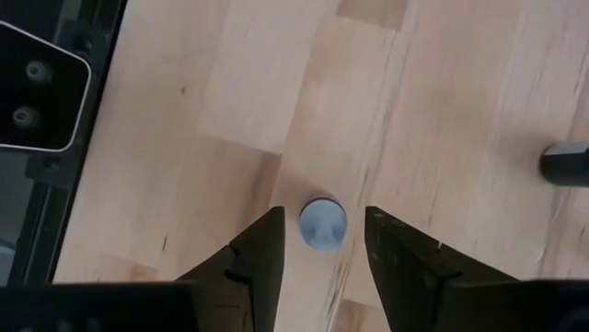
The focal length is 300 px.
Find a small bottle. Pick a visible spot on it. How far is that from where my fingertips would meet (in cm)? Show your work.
Where the fingertips would meet: pixel (328, 217), depth ≈ 10.9 cm
Small bottle: pixel (565, 158), depth ≈ 11.9 cm
Forward = object depth − fingertip depth = 11.9 − 10.9 = 1.0 cm
Right of the fingertips ≈ 9.7 cm
Down from the fingertips ≈ -2.2 cm
Distance = √(forward² + right² + down²) = √(1.0² + 9.7² + (-2.2)²) = 10.0 cm
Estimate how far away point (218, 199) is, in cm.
14.1
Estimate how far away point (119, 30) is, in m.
0.15
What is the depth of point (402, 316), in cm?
7.6
